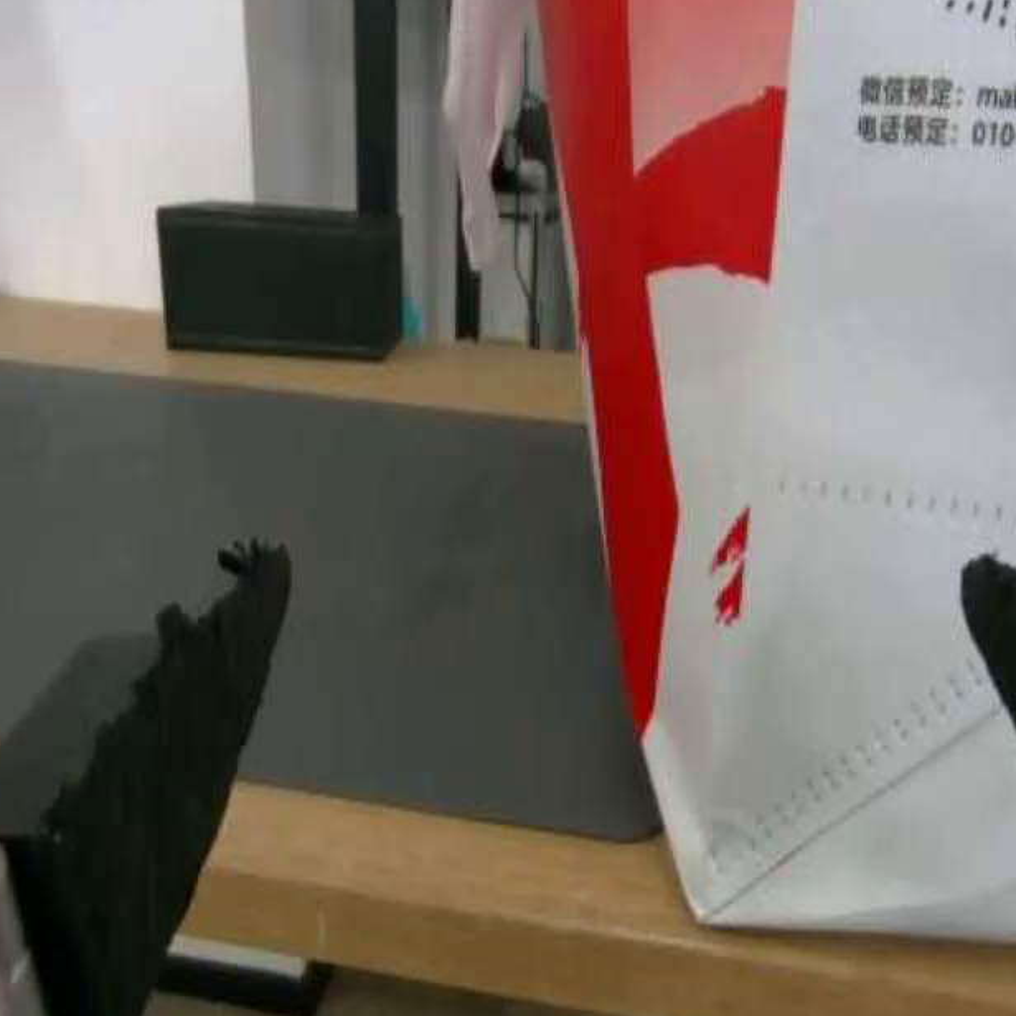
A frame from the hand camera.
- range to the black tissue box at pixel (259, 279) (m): 0.719
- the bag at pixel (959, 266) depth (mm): 177
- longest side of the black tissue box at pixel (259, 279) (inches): 8.4
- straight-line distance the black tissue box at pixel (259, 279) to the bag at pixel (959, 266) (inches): 26.2
